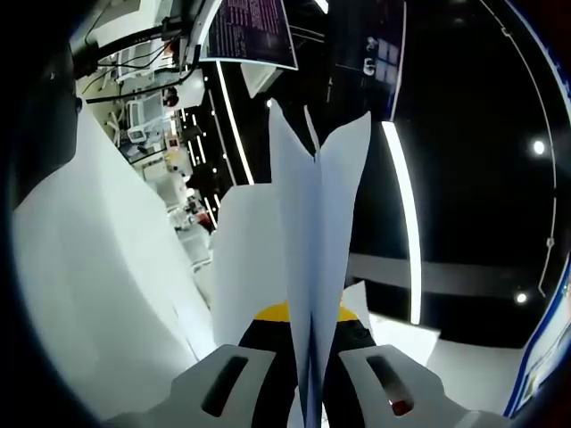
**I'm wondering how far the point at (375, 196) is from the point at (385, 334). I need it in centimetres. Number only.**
229.5

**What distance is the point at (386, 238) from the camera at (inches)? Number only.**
95.8

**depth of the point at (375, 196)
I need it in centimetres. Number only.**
236.2

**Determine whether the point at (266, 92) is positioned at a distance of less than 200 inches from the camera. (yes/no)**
yes

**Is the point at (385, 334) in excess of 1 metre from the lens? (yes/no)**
yes

